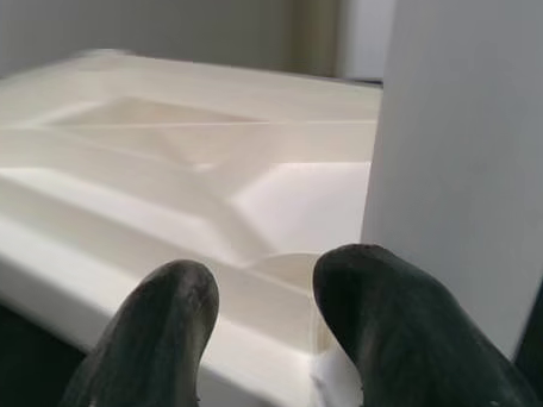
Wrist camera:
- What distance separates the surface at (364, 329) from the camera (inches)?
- About 3.3 inches
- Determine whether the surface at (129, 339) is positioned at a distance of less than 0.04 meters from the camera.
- No
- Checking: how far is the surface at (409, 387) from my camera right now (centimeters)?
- About 6.5 centimeters
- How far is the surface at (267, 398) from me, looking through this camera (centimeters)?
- About 13.3 centimeters
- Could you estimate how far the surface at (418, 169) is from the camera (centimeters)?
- About 8.9 centimeters
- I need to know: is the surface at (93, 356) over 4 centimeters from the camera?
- Yes
